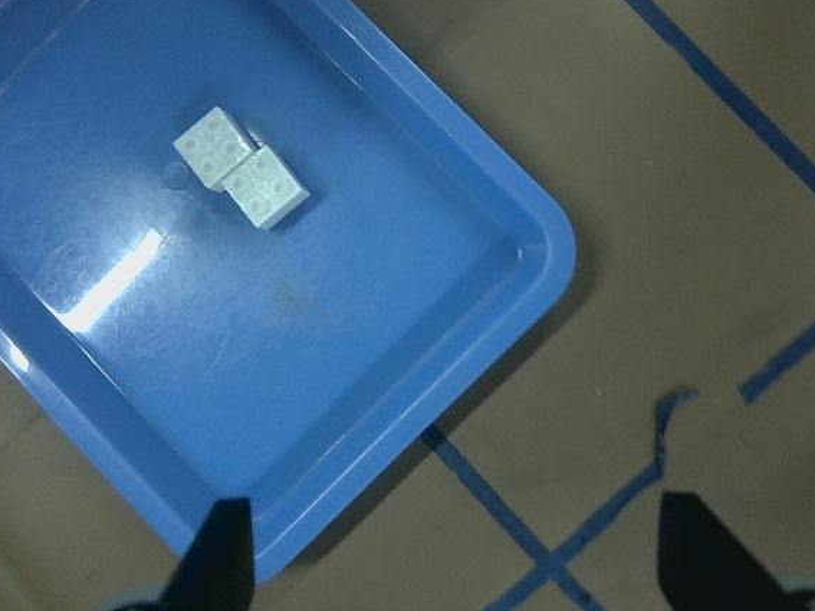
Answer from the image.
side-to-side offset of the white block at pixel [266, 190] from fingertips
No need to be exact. Left 8 centimetres
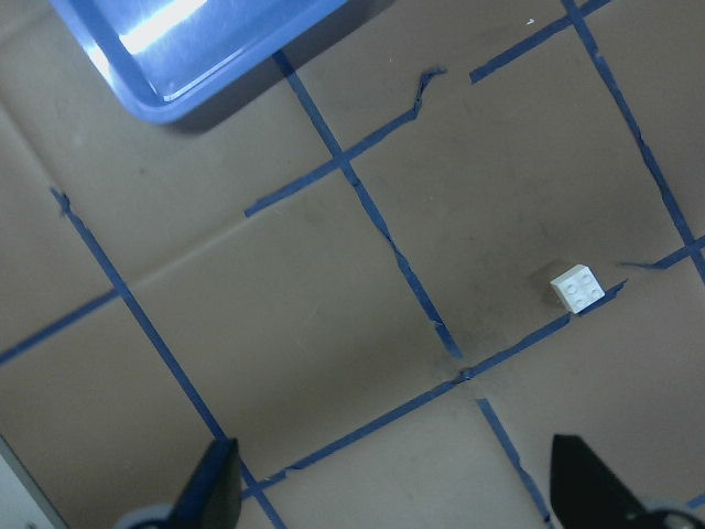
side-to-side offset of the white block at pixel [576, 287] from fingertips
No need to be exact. Right 18 centimetres
